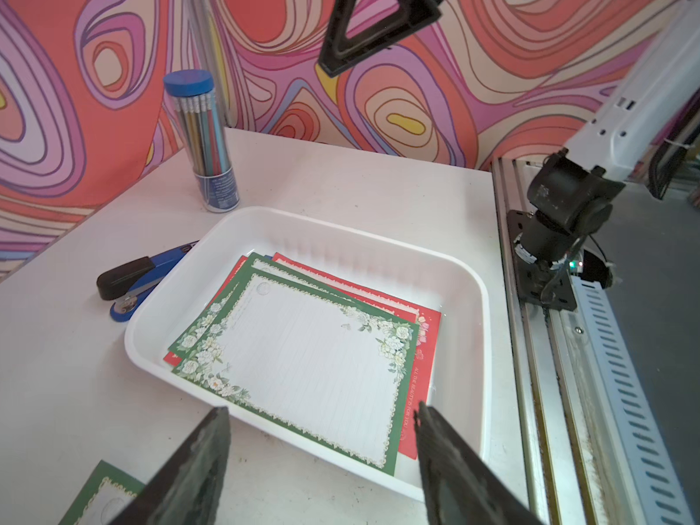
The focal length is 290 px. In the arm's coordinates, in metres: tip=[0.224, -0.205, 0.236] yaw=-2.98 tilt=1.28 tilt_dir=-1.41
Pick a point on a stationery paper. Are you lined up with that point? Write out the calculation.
Stationery paper: pixel (303, 354)
Going straight down, the gripper lands at: (323, 524)
Gap right in the picture ≈ -0.022 m
Gap up in the picture ≈ 0.146 m
Picture right, in the arm's axes = (cos(yaw), sin(yaw)) = (cos(-2.98), sin(-2.98)) = (-0.987, -0.161)
Picture up, in the arm's axes = (-sin(yaw), cos(yaw)) = (0.161, -0.987)
Move = gap right × picture right + gap up × picture up = -0.022 × (-0.987, -0.161) + 0.146 × (0.161, -0.987) = (0.045, -0.141) m
Goal = tip + move = (0.224, -0.205) + (0.045, -0.141) = (0.269, -0.346) m
Length of the move = √(0.045² + (-0.141)²) = 0.148 m
Lined up (within 0.02 m)? 0.148 ≥ 0.02, so no
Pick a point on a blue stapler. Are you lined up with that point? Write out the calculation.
Blue stapler: pixel (125, 283)
Going straight down, the gripper lands at: (323, 524)
Gap right in the picture ≈ -0.246 m
Gap up in the picture ≈ 0.213 m
Picture right, in the arm's axes = (cos(yaw), sin(yaw)) = (cos(-2.98), sin(-2.98)) = (-0.987, -0.161)
Picture up, in the arm's axes = (-sin(yaw), cos(yaw)) = (0.161, -0.987)
Move = gap right × picture right + gap up × picture up = -0.246 × (-0.987, -0.161) + 0.213 × (0.161, -0.987) = (0.277, -0.171) m
Goal = tip + move = (0.224, -0.205) + (0.277, -0.171) = (0.501, -0.376) m
Length of the move = √(0.277² + (-0.171)²) = 0.326 m
Lined up (within 0.02 m)? 0.326 ≥ 0.02, so no
